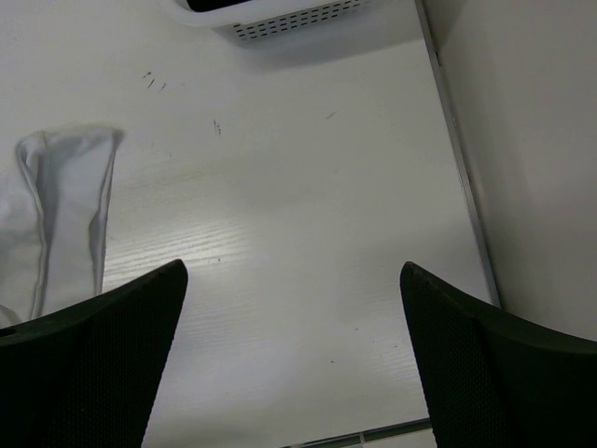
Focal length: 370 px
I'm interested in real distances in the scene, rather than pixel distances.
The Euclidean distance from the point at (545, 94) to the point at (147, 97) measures thirty-seven centimetres.
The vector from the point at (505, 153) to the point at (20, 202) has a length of forty-nine centimetres.
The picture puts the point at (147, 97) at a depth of thirty-nine centimetres.
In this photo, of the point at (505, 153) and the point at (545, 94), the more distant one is the point at (505, 153).
